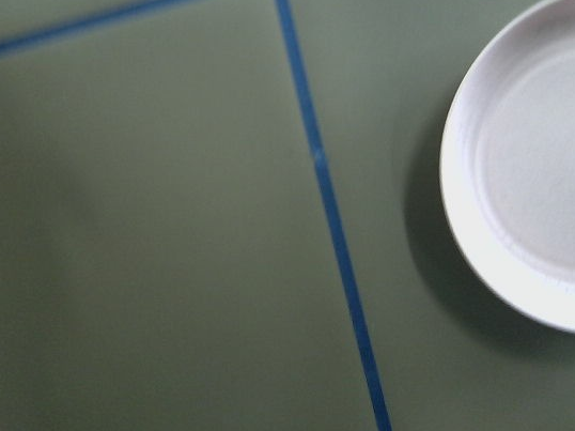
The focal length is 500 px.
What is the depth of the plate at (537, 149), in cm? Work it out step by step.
True size ≈ 21.2 cm
Edge pixels: (536, 4), (536, 319)
Apparent size = 319 - 4 = 315 px
Depth = focal length * true size / apparent size = 500 * 21.2 / 315 = 33.7 cm
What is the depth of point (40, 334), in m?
0.38
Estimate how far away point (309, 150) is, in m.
0.36
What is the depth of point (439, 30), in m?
0.35
